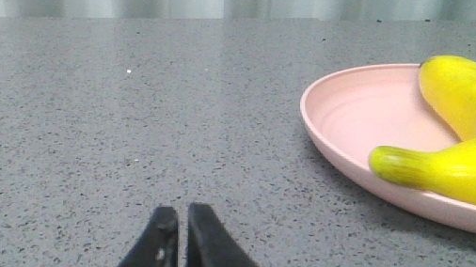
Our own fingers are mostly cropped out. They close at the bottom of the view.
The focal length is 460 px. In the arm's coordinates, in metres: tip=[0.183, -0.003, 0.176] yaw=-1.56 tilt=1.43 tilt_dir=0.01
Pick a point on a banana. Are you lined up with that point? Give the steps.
Banana: pixel (449, 77)
Where the gripper would land if lowered vertically: below the image
Error right in the image ≈ 0.180 m
Error up in the image ≈ 0.200 m
Image right, in the arm's axes = (cos(yaw), sin(yaw)) = (cos(-1.56), sin(-1.56)) = (0.011, -1.000)
Image up, in the arm's axes = (-sin(yaw), cos(yaw)) = (1.000, 0.011)
Move = error right · image right + error up · image up = 0.180 · (0.011, -1.000) + 0.200 · (1.000, 0.011) = (0.202, -0.178) m
Goal = tip + move = (0.183, -0.003) + (0.202, -0.178) = (0.385, -0.181) m
Length of the move = √(0.202² + (-0.178)²) = 0.269 m
Lined up (within 0.02 m)? 0.269 ≥ 0.02, so no
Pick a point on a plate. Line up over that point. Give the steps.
Plate: pixel (365, 107)
Where the gripper would land if lowered vertically: below the image
Error right in the image ≈ 0.142 m
Error up in the image ≈ 0.223 m
Image right, in the arm's axes = (cos(yaw), sin(yaw)) = (cos(-1.56), sin(-1.56)) = (0.011, -1.000)
Image up, in the arm's axes = (-sin(yaw), cos(yaw)) = (1.000, 0.011)
Move = error right · image right + error up · image up = 0.142 · (0.011, -1.000) + 0.223 · (1.000, 0.011) = (0.225, -0.140) m
Goal = tip + move = (0.183, -0.003) + (0.225, -0.140) = (0.408, -0.143) m
Length of the move = √(0.225² + (-0.140)²) = 0.265 m
Lined up to begin with (within 0.02 m)? 0.265 ≥ 0.02, so no
